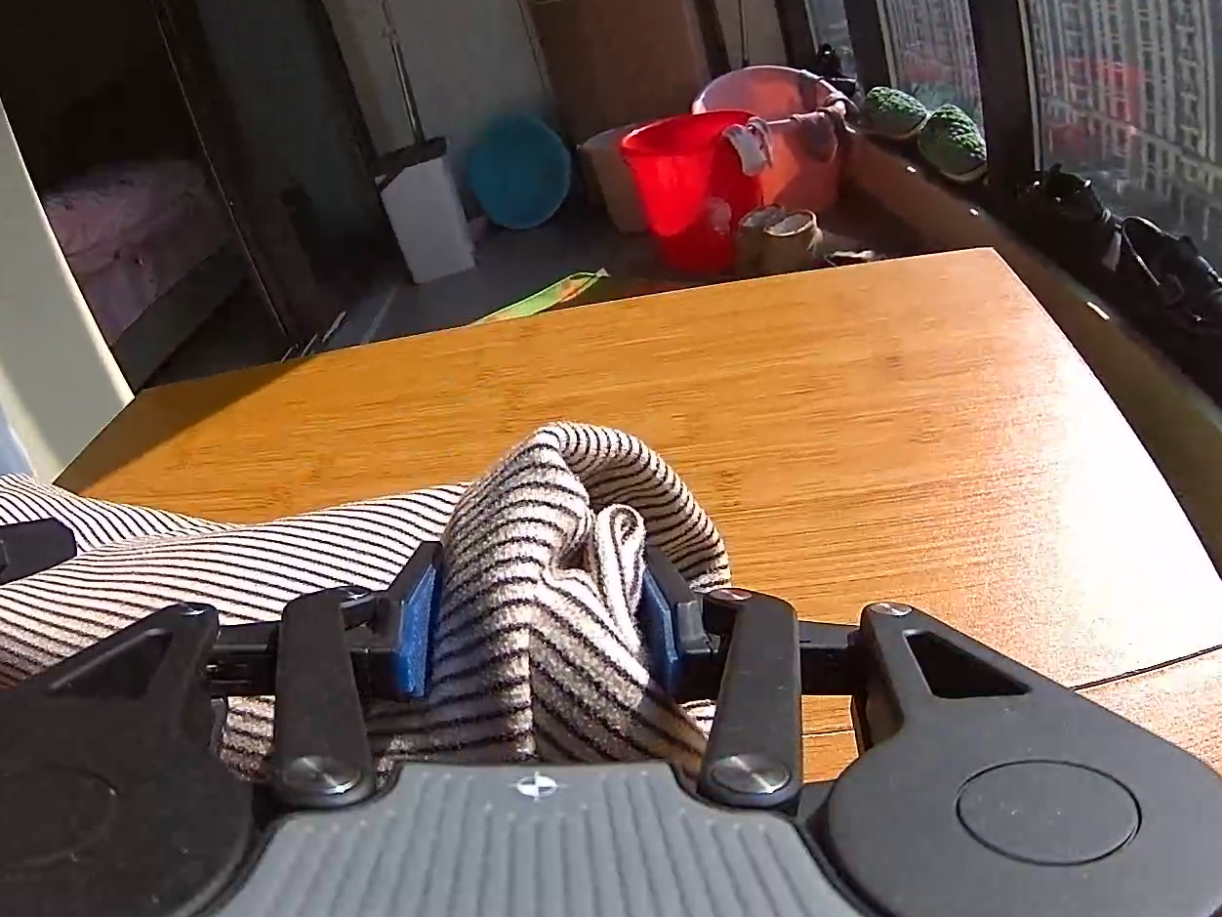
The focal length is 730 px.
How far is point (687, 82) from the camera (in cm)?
208.8
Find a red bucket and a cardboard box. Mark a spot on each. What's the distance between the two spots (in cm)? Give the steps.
Red bucket: pixel (696, 191), depth ≈ 156.2 cm
Cardboard box: pixel (615, 20), depth ≈ 194.9 cm
Offset in the image plane ≈ 66.4 cm
Depth offset = 194.9 - 156.2 = 38.7 cm
Distance = √(offset in the image plane² + depth offset²) = √(66.4² + 38.7²) = 76.9 cm
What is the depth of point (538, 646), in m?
0.100
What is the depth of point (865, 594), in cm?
19.3
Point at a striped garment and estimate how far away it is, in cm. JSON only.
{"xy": [539, 650], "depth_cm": 9.9}
